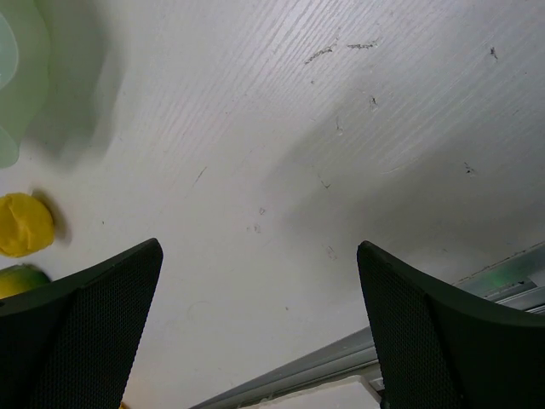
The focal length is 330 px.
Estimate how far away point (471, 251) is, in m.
0.173
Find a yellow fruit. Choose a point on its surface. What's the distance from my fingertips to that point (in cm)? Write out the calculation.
Where the fingertips would meet: pixel (258, 246), depth ≈ 14.9 cm
Yellow fruit: pixel (27, 230), depth ≈ 32.9 cm
Ahead = object depth - fingertip depth = 32.9 - 14.9 = 18.0 cm
Right of the fingertips ≈ -23.8 cm
Down from the fingertips ≈ 0.4 cm
Distance = √(ahead² + right² + down²) = √(18.0² + (-23.8)² + 0.4²) = 29.8 cm
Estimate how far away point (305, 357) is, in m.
0.268
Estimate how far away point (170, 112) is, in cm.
22.5
